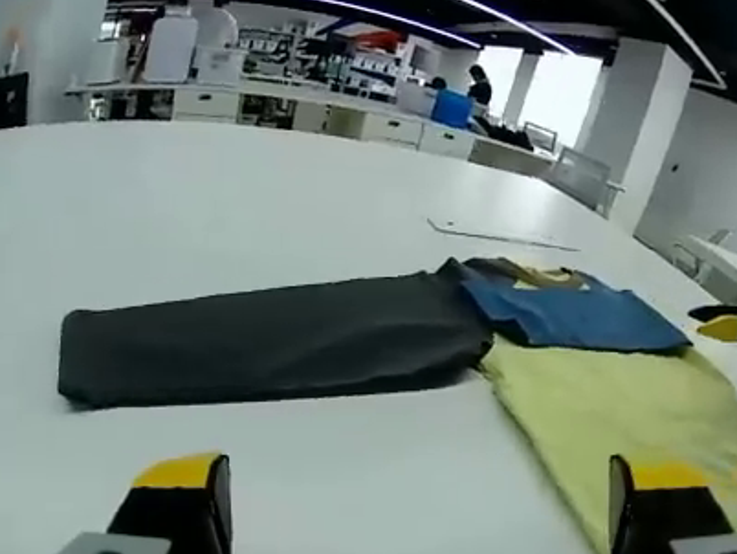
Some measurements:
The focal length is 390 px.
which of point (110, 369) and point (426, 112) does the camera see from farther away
point (426, 112)

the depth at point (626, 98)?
337 cm

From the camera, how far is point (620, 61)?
338 cm

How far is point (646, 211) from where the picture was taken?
417 cm

